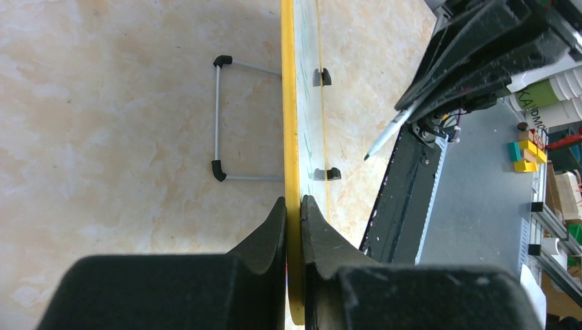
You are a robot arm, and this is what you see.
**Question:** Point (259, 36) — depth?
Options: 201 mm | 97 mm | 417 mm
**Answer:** 417 mm

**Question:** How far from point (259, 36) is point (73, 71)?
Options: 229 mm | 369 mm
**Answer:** 229 mm

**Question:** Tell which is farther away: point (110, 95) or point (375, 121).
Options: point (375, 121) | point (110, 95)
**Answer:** point (375, 121)

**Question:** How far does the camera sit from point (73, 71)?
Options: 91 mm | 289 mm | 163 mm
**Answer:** 289 mm

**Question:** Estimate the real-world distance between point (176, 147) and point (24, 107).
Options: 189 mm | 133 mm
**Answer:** 133 mm

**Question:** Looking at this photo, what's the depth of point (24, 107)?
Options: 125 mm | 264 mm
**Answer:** 264 mm

